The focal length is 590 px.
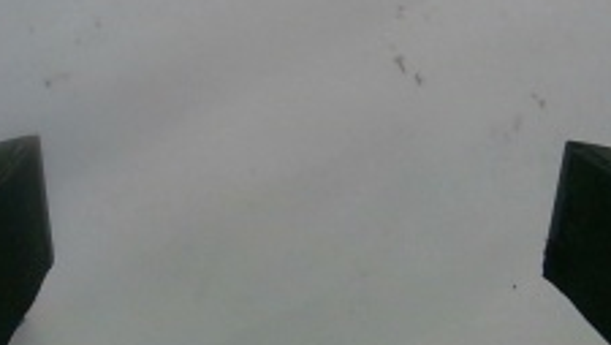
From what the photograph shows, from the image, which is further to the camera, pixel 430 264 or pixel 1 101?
pixel 430 264

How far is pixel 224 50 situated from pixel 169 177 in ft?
0.19

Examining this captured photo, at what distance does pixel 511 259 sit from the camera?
267 millimetres

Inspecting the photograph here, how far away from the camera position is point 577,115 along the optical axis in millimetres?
259

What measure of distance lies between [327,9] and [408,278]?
0.12 metres

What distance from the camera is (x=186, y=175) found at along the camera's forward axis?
0.24 meters

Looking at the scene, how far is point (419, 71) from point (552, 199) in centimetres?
8.0

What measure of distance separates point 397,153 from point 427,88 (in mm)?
30

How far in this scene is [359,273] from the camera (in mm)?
260

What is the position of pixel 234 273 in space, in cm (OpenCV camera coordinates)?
(-3.1, 4.2, 25.3)

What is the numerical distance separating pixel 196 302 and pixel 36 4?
14.1 centimetres

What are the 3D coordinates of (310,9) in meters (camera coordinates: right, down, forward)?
(0.002, -0.066, 0.237)

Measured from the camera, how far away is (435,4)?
0.796 ft

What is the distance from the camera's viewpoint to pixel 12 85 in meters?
0.23

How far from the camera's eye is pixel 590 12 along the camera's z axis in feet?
0.82

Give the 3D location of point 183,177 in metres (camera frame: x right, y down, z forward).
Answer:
(-0.051, 0.002, 0.243)

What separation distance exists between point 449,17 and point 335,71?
0.05 m

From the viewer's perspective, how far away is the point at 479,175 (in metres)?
0.26

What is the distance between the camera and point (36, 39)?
0.23 meters

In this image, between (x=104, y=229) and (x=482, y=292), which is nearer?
(x=104, y=229)

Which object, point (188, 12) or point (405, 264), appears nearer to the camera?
point (188, 12)
